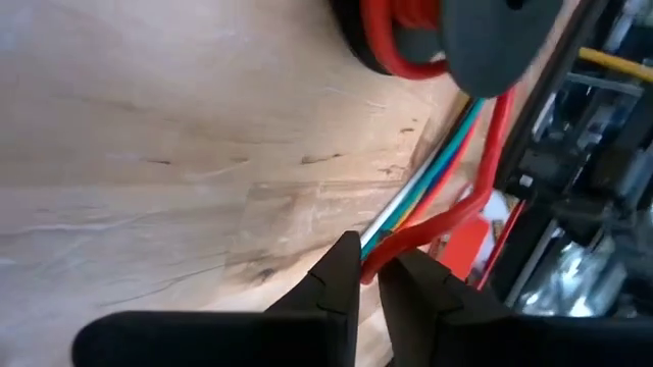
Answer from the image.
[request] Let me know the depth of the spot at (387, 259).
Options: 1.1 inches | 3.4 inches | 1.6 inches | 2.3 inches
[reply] 3.4 inches
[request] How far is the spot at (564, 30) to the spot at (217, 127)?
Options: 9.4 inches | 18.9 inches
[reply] 18.9 inches
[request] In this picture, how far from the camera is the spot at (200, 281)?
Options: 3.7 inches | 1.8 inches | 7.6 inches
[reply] 3.7 inches
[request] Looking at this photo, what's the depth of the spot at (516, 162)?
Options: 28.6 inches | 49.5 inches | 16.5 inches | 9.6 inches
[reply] 16.5 inches
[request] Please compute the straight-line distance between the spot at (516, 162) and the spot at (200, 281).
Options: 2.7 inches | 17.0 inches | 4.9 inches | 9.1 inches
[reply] 17.0 inches
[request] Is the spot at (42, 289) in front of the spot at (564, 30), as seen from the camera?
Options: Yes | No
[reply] Yes
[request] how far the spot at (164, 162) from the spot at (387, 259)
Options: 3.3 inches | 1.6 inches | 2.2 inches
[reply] 2.2 inches
